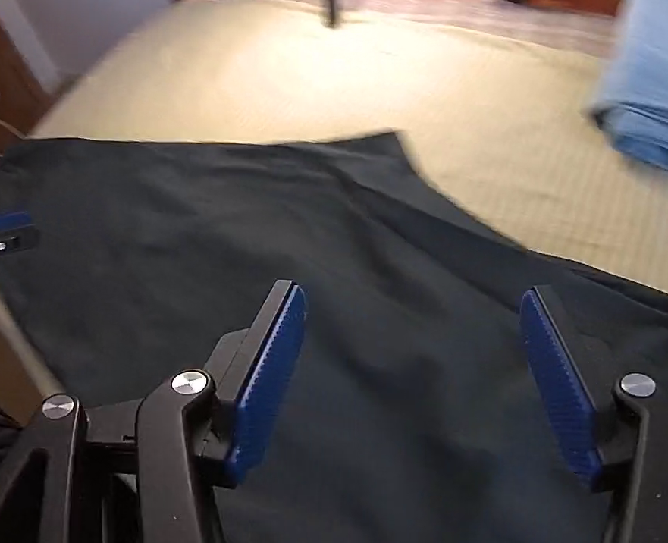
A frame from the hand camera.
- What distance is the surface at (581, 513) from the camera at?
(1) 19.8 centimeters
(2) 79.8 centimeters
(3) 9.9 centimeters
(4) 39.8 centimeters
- 1
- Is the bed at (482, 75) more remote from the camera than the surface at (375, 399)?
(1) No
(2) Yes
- 2
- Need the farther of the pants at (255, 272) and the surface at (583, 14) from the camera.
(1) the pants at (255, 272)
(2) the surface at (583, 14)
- 2
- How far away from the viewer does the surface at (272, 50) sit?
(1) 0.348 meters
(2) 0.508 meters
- 2
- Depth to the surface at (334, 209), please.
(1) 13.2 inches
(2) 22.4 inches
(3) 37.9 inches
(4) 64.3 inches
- 1
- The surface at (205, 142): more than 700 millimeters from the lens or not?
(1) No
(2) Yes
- 1
